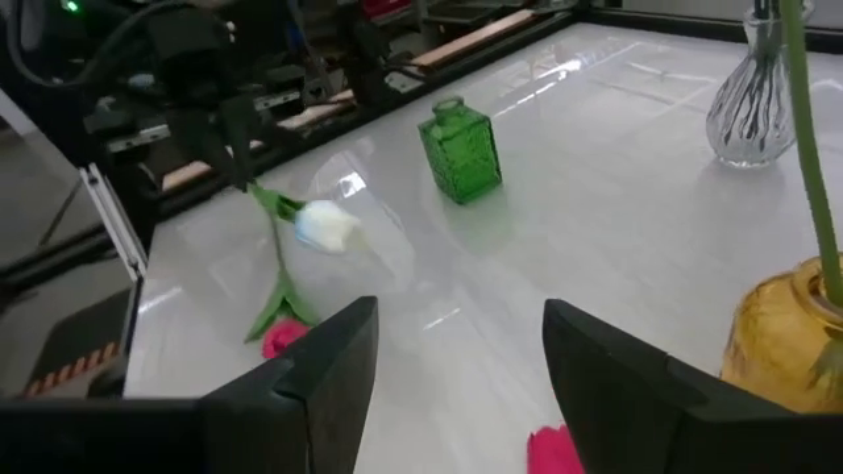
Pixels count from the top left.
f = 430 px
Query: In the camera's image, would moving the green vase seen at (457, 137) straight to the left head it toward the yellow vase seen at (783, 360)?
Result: No
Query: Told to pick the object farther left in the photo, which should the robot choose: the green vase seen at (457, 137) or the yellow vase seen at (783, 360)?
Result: The green vase
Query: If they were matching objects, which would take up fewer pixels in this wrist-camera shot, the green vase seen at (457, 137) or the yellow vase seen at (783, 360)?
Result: The green vase
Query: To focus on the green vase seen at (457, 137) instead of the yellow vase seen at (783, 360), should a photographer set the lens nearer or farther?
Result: Farther
